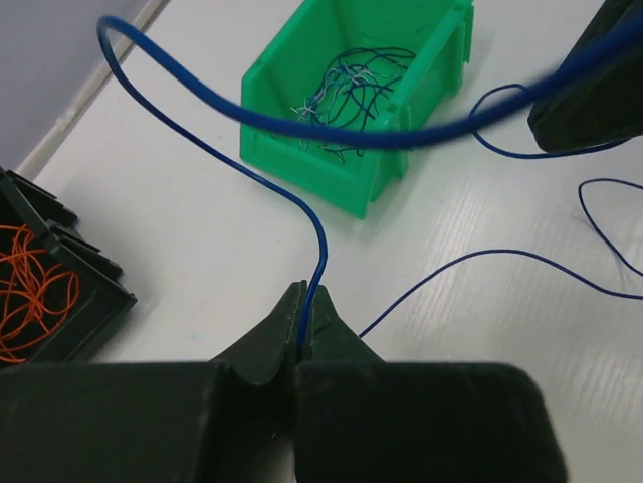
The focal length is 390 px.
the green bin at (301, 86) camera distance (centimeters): 32.7
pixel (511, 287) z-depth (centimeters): 25.7
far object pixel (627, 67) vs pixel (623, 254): pixel (623, 254)
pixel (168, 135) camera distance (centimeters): 39.5
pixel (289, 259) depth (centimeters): 30.8
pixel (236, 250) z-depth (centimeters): 32.3
